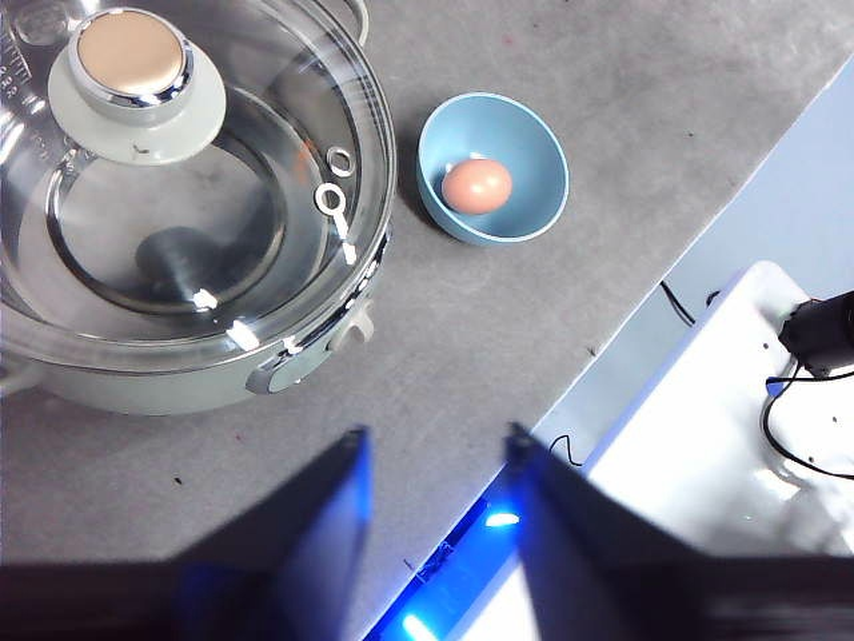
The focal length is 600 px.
From this photo, how wide is the egg (centimeters)? A rough figure will do.
Approximately 5 cm.

Tell me how far into the scene the lid sits, measured from the camera. Use centimeters. A rough figure will do.
It's roughly 27 cm from the lens.

